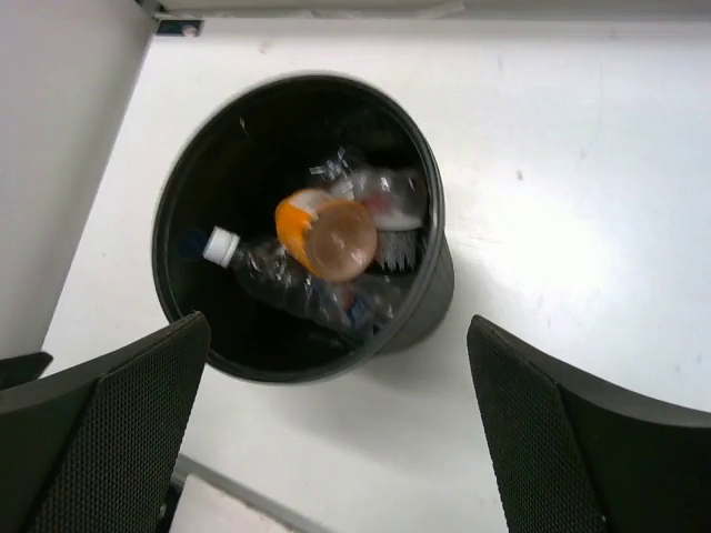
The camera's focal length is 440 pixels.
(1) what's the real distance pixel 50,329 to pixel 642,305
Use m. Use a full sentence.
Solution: Measured in 3D, the distance from pixel 50,329 to pixel 642,305 is 0.908 meters.
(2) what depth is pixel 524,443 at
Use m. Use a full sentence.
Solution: In this image, the depth of pixel 524,443 is roughly 0.100 meters.
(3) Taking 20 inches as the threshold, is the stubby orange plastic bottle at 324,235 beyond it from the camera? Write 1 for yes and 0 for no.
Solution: 0
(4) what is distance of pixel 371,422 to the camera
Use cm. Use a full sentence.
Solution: Relative to the camera, pixel 371,422 sits at a depth of 53.5 centimeters.
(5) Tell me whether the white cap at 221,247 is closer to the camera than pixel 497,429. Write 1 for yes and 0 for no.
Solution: 0
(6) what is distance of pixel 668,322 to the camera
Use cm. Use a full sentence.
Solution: From the viewpoint of this photo, pixel 668,322 is 44.7 centimeters away.
